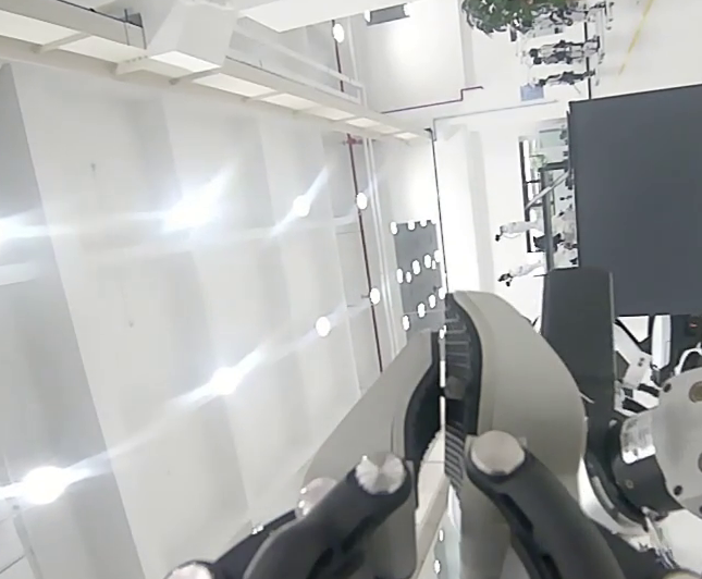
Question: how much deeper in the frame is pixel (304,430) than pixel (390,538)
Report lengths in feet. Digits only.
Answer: 18.9

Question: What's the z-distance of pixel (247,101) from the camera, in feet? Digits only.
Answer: 19.2

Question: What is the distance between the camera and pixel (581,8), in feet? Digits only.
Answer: 17.1

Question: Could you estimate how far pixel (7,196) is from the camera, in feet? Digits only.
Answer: 13.9

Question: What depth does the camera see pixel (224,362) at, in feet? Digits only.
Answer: 17.0

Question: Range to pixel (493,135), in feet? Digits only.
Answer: 20.9

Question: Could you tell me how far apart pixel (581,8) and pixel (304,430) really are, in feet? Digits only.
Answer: 17.6

